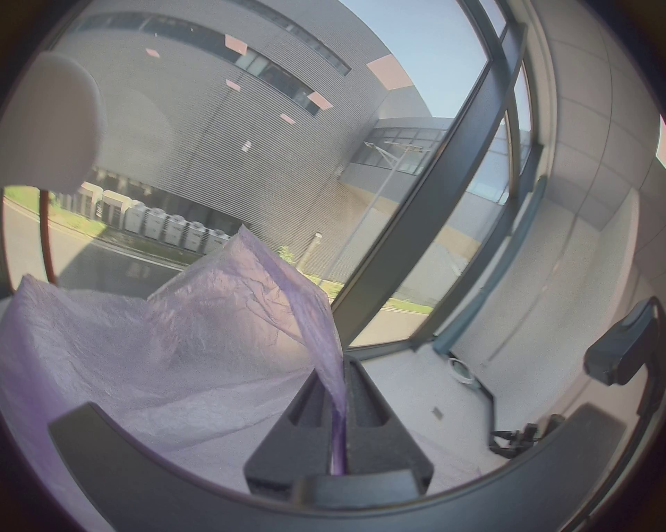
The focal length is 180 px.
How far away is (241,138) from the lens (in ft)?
1.18

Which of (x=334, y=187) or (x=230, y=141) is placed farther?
(x=334, y=187)

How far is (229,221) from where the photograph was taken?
44.8 centimetres

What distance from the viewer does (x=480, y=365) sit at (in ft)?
6.58

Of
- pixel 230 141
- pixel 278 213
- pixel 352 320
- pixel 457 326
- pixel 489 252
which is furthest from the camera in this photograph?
pixel 457 326

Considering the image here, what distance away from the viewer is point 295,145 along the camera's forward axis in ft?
1.41

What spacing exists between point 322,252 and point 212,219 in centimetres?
36.6

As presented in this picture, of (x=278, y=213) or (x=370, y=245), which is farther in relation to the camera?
(x=370, y=245)

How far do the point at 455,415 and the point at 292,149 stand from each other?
7.282 ft

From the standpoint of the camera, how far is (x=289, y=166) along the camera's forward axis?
451mm

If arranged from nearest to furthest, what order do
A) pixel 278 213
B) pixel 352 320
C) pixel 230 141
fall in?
pixel 230 141
pixel 278 213
pixel 352 320

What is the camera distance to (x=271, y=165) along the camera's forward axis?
42.6 centimetres

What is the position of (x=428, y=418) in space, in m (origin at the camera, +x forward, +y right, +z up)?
(0.999, 0.709, -1.130)

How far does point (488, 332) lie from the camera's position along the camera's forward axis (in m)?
2.08

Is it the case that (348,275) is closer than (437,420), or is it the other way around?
(348,275)

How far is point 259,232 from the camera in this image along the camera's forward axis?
1.658ft

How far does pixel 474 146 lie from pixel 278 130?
709mm

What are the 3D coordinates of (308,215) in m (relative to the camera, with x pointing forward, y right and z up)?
(0.549, -0.077, 0.159)

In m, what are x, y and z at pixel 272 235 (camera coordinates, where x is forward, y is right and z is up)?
(0.523, -0.183, 0.095)

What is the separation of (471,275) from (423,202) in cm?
148.3

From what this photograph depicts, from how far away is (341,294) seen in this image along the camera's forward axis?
755 millimetres

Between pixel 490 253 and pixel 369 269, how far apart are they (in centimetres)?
168.6

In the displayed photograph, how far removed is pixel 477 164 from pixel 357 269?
24.99 inches
